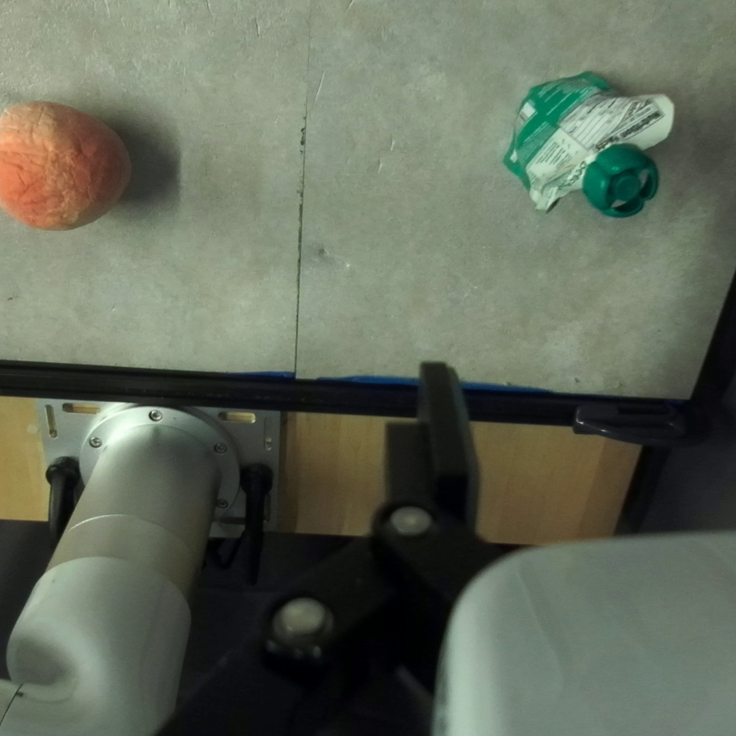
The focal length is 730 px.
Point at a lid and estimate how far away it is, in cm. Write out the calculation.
Location: (620, 182)
Edges: (595, 158), (644, 202)
Size in the image = sqrt((644 - 595)^2 + (202 - 158)^2) = 66 px
Physical size ≈ 3.1 cm
Depth = focal length * physical size / size in the image = 730 * 3.1 / 66 = 34.3 cm
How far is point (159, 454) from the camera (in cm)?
51.8
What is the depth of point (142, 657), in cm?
38.3
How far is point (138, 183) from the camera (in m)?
0.48
